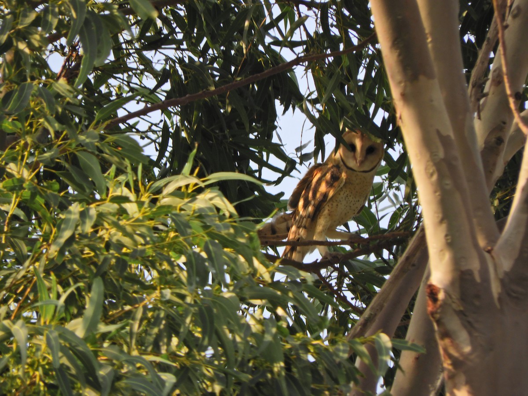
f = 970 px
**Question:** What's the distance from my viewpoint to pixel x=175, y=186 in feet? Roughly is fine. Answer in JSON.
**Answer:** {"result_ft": 7}

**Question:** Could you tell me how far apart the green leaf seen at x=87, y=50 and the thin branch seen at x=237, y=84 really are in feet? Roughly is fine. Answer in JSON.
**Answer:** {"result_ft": 2}

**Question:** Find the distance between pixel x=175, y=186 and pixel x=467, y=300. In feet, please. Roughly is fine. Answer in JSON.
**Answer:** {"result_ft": 2}

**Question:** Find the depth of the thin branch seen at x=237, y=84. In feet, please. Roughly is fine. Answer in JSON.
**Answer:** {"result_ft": 8}

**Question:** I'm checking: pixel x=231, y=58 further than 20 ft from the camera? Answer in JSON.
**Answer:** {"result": false}

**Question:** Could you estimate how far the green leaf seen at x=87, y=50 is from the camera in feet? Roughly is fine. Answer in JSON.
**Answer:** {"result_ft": 7}

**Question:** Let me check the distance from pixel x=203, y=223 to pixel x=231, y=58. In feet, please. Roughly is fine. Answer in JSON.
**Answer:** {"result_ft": 4}

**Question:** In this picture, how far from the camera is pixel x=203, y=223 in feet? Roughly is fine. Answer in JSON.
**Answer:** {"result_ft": 7}

